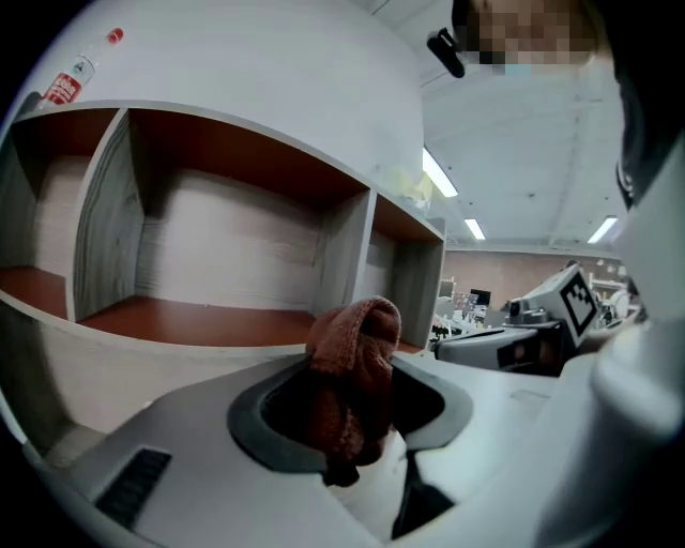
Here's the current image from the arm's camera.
The camera's distance to the spot at (301, 341) comes out to 17.4 cm.
The camera's distance to the spot at (409, 249) comes out to 42.1 cm.
The camera's distance to the spot at (492, 282) comes out to 279.3 cm.
The camera's distance to the spot at (215, 320) comes out to 16.7 cm.
